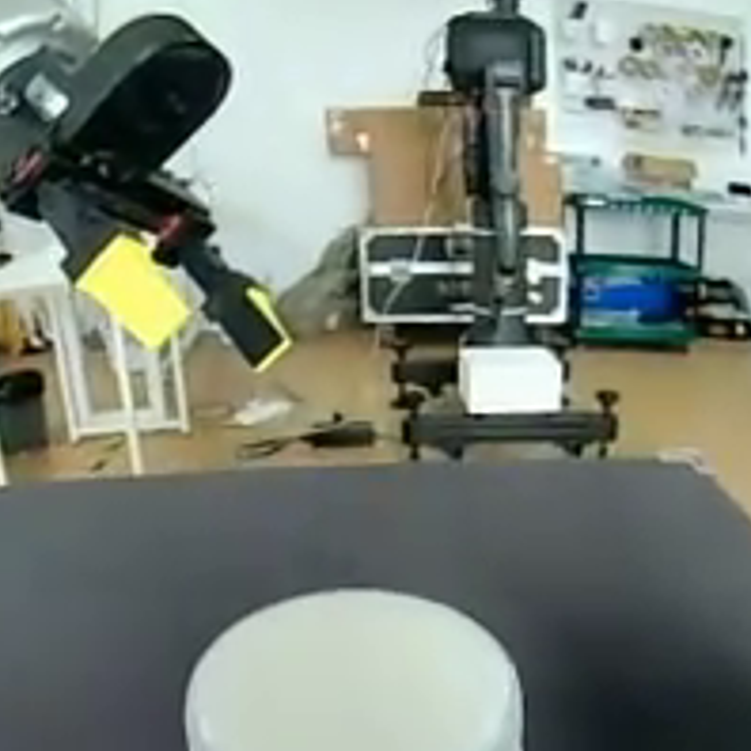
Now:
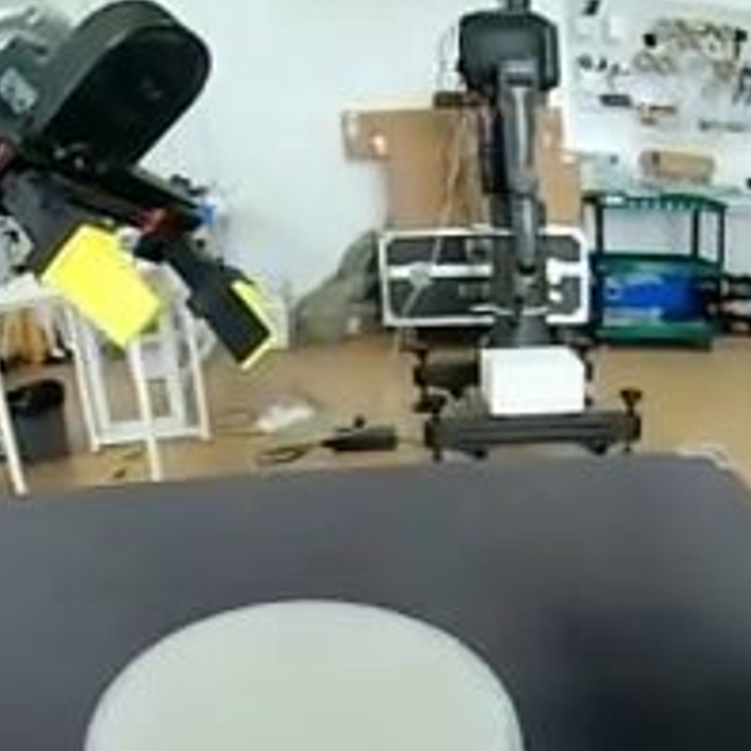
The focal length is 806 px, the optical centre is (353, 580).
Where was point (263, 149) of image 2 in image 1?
[248, 144]
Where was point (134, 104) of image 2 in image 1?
[159, 115]
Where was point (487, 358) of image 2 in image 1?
[466, 357]
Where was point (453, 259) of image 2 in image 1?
[434, 257]
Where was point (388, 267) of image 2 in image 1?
[369, 264]
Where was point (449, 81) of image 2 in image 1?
[435, 81]
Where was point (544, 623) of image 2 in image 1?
[528, 620]
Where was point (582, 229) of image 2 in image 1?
[562, 230]
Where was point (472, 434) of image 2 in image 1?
[449, 432]
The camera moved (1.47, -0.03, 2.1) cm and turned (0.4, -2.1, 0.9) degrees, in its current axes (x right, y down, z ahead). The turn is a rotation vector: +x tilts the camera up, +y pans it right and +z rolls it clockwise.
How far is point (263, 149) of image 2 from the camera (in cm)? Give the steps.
In image 1: (248, 144)
Lens distortion: too large to triangulate
Estimated depth: about 368.8 cm
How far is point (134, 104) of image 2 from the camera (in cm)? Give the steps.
In image 1: (159, 115)
Lens distortion: too large to triangulate
Estimated depth: about 30.1 cm
